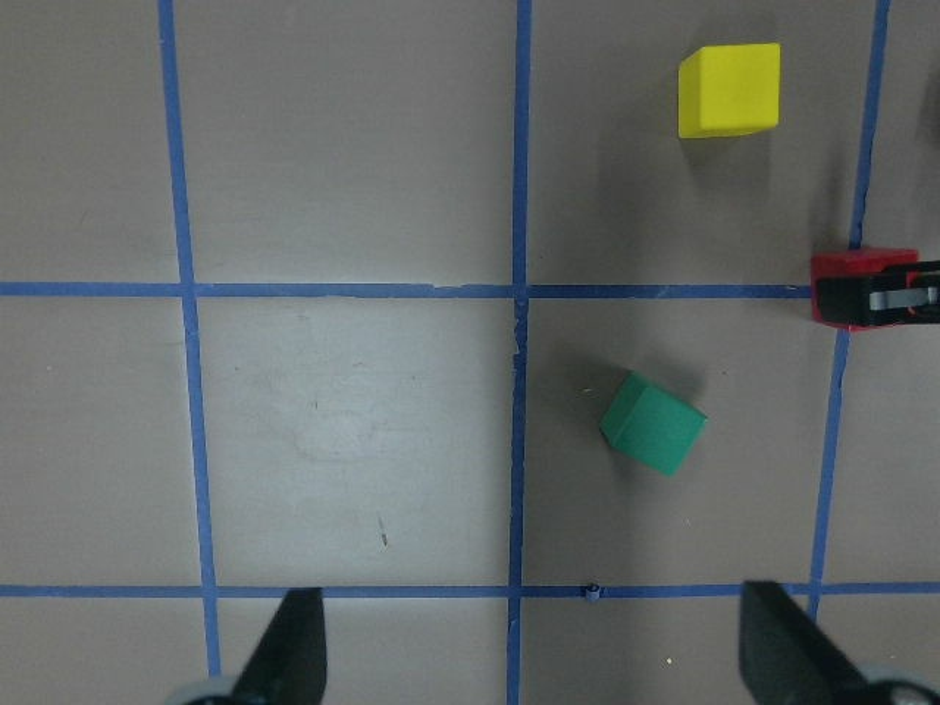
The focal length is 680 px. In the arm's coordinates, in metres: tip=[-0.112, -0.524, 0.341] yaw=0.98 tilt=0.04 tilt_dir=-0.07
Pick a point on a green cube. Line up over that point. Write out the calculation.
Green cube: pixel (648, 425)
Where the gripper would land: (483, 363)
Offset right in the picture ≈ 0.108 m
Offset up in the picture ≈ -0.037 m
Picture right, in the arm's axes = (cos(yaw), sin(yaw)) = (cos(0.98), sin(0.98)) = (0.557, 0.830)
Picture up, in the arm's axes = (-sin(yaw), cos(yaw)) = (-0.830, 0.557)
Move = offset right × picture right + offset up × picture up = 0.108 × (0.557, 0.830) + (-0.037) × (-0.830, 0.557) = (0.091, 0.069) m
New position = tip + move = (-0.112, -0.524) + (0.091, 0.069) = (-0.021, -0.455) m
Distance to move = √(0.091² + 0.069²) = 0.114 m
Already lined up (within 0.02 m)? 0.114 ≥ 0.02, so no
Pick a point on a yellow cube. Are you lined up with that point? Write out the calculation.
Yellow cube: pixel (729, 84)
Where the gripper would land: (483, 363)
Offset right in the picture ≈ 0.154 m
Offset up in the picture ≈ 0.179 m
Picture right, in the arm's axes = (cos(yaw), sin(yaw)) = (cos(0.98), sin(0.98)) = (0.557, 0.830)
Picture up, in the arm's axes = (-sin(yaw), cos(yaw)) = (-0.830, 0.557)
Move = offset right × picture right + offset up × picture up = 0.154 × (0.557, 0.830) + 0.179 × (-0.830, 0.557) = (-0.063, 0.228) m
New position = tip + move = (-0.112, -0.524) + (-0.063, 0.228) = (-0.175, -0.296) m
Distance to move = √((-0.063)² + 0.228²) = 0.237 m
Lined up (within 0.02 m)? 0.237 ≥ 0.02, so no
